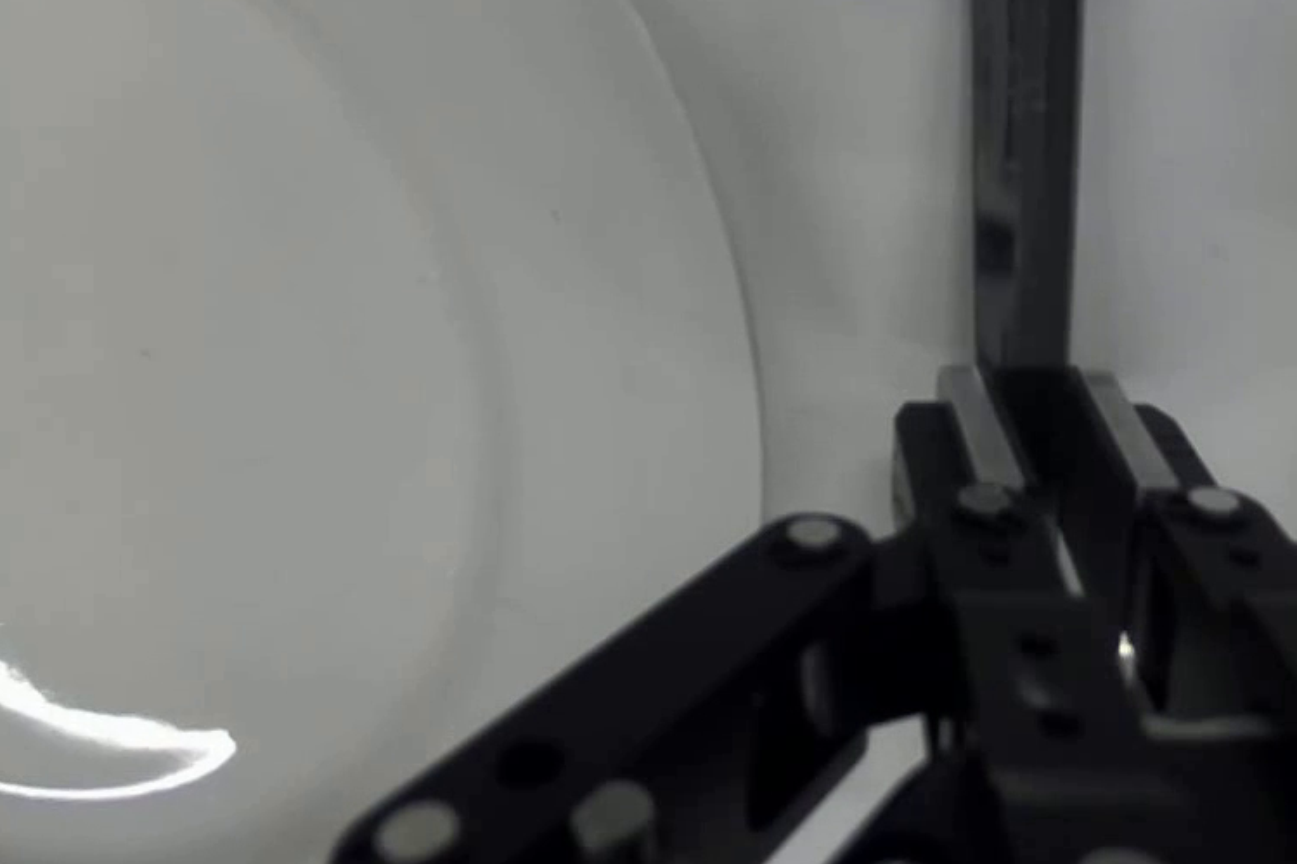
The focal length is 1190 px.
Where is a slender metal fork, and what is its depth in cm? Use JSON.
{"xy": [1029, 82], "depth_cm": 15.9}
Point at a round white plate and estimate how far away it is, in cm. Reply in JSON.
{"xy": [606, 203], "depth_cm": 17.2}
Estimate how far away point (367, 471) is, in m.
0.190
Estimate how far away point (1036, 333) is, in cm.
16.7
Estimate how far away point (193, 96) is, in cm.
18.1
